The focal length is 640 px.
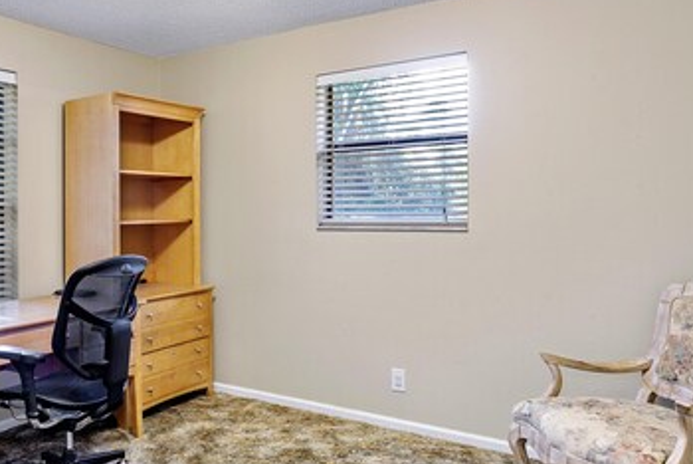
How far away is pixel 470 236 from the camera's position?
3.48m

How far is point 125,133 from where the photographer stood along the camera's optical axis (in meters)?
4.16

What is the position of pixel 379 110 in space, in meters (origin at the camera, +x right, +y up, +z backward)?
(0.17, 0.70, -3.74)

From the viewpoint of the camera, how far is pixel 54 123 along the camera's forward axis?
12.0ft

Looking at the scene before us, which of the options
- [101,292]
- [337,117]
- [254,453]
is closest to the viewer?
[101,292]

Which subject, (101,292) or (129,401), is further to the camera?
(129,401)

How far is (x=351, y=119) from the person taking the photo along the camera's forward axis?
3.82m

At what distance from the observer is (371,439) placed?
3.48 metres

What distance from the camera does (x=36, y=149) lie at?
140 inches

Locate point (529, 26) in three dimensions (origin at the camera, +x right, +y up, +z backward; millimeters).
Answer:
(867, 999, -3319)

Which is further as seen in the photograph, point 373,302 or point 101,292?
point 373,302

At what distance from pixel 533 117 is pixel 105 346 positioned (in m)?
2.29

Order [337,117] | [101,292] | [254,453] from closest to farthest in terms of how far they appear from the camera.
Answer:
[101,292] → [254,453] → [337,117]

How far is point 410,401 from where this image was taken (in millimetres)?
3629

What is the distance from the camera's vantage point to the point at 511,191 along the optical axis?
3370 millimetres

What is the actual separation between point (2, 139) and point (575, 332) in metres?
3.19

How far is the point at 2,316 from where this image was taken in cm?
281

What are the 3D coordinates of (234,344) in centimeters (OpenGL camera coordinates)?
(-75, -75, -418)

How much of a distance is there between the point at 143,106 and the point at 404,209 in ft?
5.49

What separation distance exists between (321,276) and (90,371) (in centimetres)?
167

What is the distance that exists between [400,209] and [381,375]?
951mm

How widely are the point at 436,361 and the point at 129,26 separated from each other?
2614 millimetres
